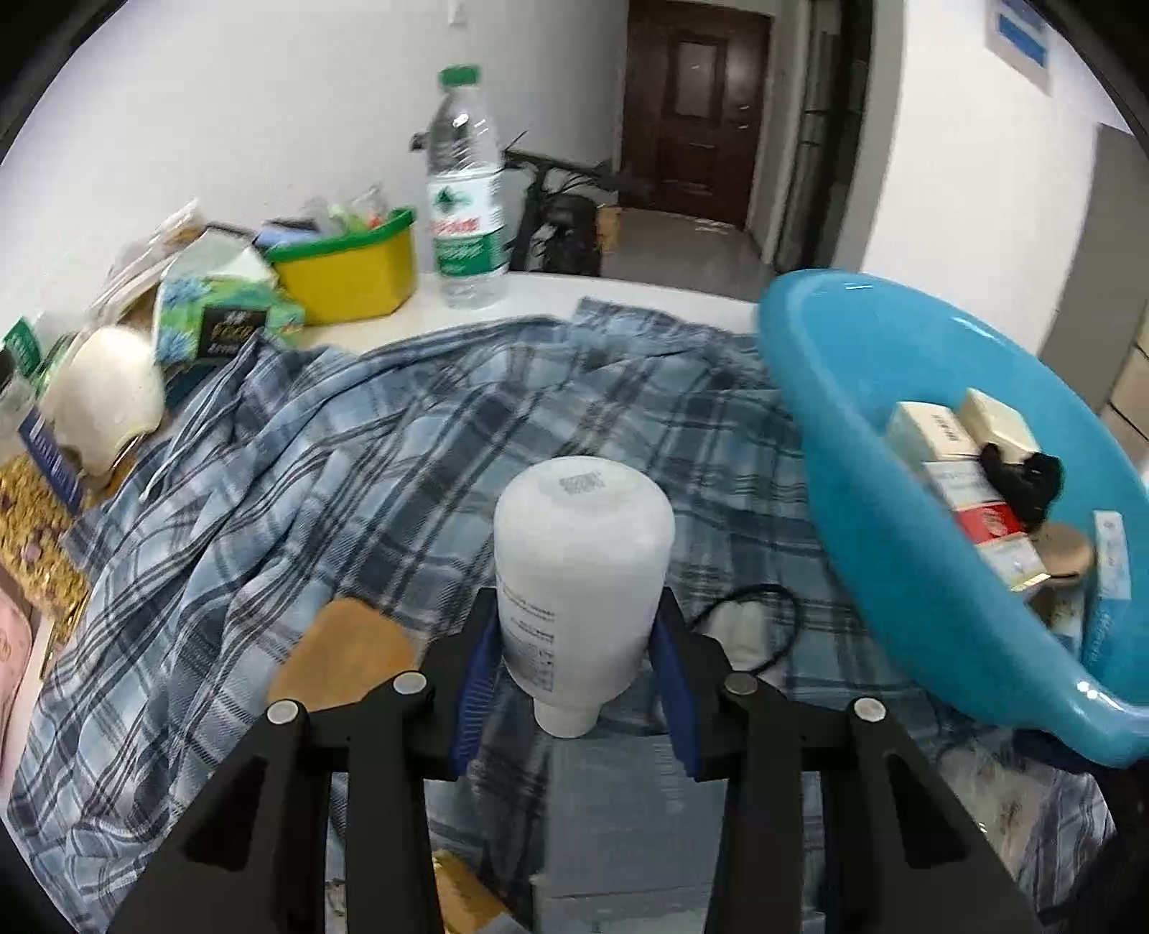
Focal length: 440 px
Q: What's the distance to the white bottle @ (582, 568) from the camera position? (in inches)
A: 3.2 inches.
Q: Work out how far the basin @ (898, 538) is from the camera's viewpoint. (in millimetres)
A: 88 millimetres.
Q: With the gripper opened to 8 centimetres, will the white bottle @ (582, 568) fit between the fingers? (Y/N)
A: Y.
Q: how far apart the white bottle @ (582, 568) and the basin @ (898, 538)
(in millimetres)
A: 80 millimetres.
